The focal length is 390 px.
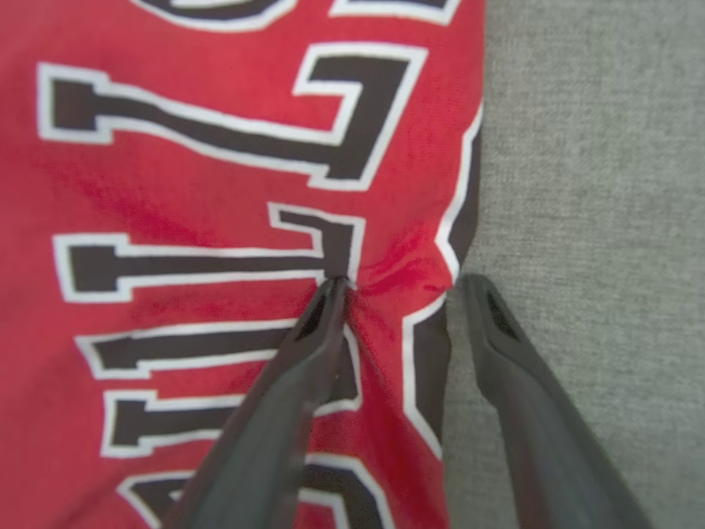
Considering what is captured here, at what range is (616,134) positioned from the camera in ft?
0.261

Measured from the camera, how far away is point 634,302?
8.0 centimetres

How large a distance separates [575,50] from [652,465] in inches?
3.73

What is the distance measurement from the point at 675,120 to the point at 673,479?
0.264ft

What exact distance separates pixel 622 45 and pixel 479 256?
57 millimetres

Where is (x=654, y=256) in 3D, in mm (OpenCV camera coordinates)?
(66, -2, 79)

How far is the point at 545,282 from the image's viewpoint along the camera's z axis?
0.083 meters

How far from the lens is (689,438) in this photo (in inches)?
3.10

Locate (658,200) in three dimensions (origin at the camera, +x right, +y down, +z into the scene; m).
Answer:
(0.067, -0.014, 0.078)

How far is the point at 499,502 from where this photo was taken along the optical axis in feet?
0.287

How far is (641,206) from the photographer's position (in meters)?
0.079

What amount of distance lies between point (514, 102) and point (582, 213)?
0.096 feet

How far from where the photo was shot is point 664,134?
78mm

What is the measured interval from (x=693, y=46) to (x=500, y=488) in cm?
10.9

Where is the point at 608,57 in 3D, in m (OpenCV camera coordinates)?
(0.057, -0.046, 0.080)

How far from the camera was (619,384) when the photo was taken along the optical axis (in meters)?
0.081

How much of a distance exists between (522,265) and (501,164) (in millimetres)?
23

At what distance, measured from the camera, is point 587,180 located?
81 mm
